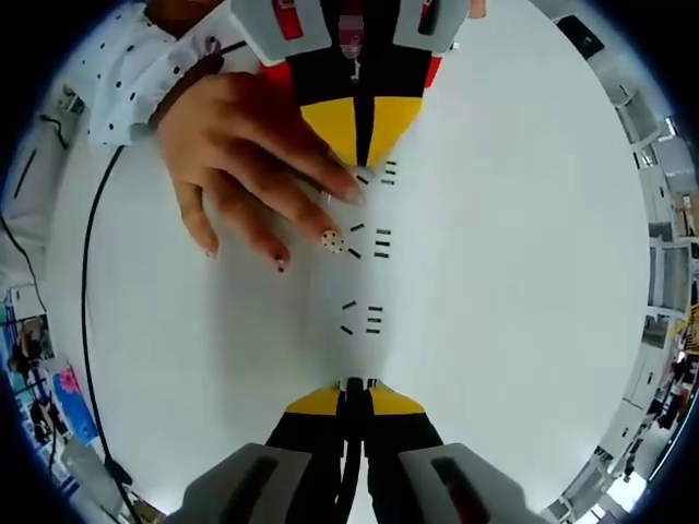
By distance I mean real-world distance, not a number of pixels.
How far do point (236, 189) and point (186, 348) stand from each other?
0.11 meters

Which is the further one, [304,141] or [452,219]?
[452,219]

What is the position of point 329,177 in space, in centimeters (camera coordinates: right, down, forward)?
(-1.2, -5.0, 11.2)

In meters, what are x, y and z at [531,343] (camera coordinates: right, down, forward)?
(0.138, 0.054, 0.133)

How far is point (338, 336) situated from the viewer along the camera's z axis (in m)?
0.13

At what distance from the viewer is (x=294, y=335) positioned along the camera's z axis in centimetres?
12.5

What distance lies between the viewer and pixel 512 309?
130mm

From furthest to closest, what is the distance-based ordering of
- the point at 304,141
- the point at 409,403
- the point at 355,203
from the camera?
the point at 355,203, the point at 304,141, the point at 409,403

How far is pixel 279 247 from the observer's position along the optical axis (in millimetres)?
119

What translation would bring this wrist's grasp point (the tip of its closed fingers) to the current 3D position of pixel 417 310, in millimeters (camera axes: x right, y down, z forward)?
(26, -34, 0)

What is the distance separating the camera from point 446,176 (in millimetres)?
124

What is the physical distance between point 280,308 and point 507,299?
0.475 ft

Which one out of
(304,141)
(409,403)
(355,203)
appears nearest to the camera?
(409,403)

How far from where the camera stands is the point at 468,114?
123mm

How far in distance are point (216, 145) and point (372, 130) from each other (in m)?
0.08

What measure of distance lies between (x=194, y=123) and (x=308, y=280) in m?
0.11

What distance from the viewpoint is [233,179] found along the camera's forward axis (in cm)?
10.9

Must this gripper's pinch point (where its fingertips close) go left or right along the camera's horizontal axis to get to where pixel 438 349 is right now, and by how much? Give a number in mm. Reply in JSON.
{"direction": "right", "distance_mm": 41}

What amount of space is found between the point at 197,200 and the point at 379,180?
110 mm

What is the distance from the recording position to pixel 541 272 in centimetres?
13.0

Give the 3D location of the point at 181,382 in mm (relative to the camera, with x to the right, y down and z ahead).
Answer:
(-129, 82, 125)

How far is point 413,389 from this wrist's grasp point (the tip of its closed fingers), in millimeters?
33

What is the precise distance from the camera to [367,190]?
123 mm

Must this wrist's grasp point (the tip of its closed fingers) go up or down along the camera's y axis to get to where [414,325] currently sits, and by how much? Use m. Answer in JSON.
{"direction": "up", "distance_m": 0.025}

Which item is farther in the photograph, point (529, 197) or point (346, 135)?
point (529, 197)

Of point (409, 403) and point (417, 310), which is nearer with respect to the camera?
point (409, 403)
